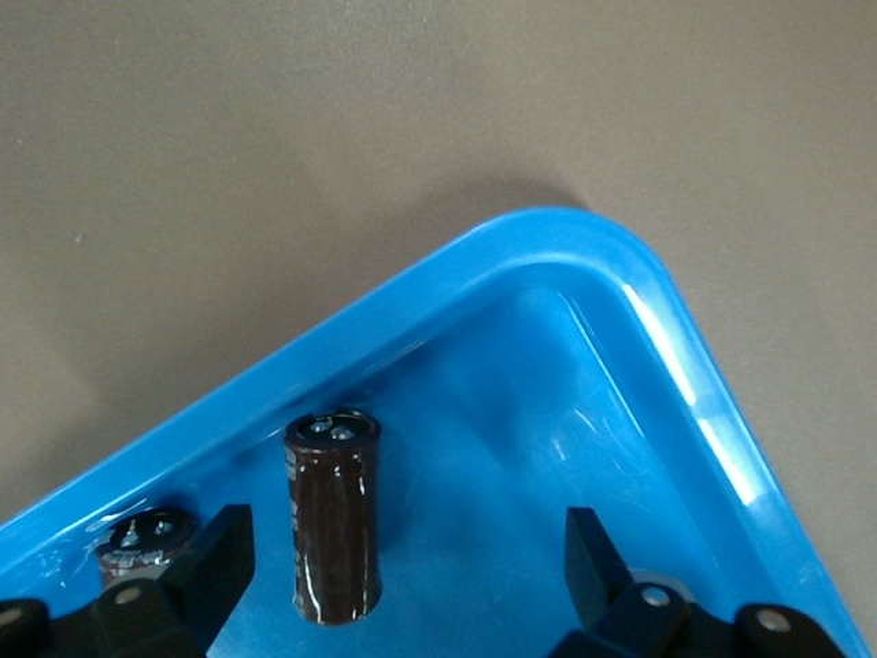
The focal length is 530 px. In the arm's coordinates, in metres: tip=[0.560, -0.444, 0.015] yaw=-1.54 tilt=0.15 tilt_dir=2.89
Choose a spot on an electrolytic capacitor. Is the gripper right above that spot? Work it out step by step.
Electrolytic capacitor: pixel (330, 448)
Where the gripper would land: (415, 499)
Error right in the image ≈ -0.020 m
Error up in the image ≈ 0.033 m
Image right, in the arm's axes = (cos(yaw), sin(yaw)) = (cos(-1.54), sin(-1.54)) = (0.031, -1.000)
Image up, in the arm's axes = (-sin(yaw), cos(yaw)) = (1.000, 0.031)
Move = error right × image right + error up × image up = -0.020 × (0.031, -1.000) + 0.033 × (1.000, 0.031) = (0.032, 0.021) m
Goal = tip + move = (0.560, -0.444) + (0.032, 0.021) = (0.592, -0.423) m
Distance to move = √(0.032² + 0.021²) = 0.038 m
Lined up (within 0.02 m)? 0.038 ≥ 0.02, so no
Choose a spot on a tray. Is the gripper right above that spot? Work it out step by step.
Tray: pixel (535, 370)
Where the gripper would land: (415, 499)
Error right in the image ≈ 0.040 m
Error up in the image ≈ 0.047 m
Image right, in the arm's axes = (cos(yaw), sin(yaw)) = (cos(-1.54), sin(-1.54)) = (0.031, -1.000)
Image up, in the arm's axes = (-sin(yaw), cos(yaw)) = (1.000, 0.031)
Move = error right × image right + error up × image up = 0.040 × (0.031, -1.000) + 0.047 × (1.000, 0.031) = (0.048, -0.039) m
Goal = tip + move = (0.560, -0.444) + (0.048, -0.039) = (0.608, -0.483) m
Distance to move = √(0.048² + (-0.039)²) = 0.062 m
Lined up (within 0.02 m)? 0.062 ≥ 0.02, so no
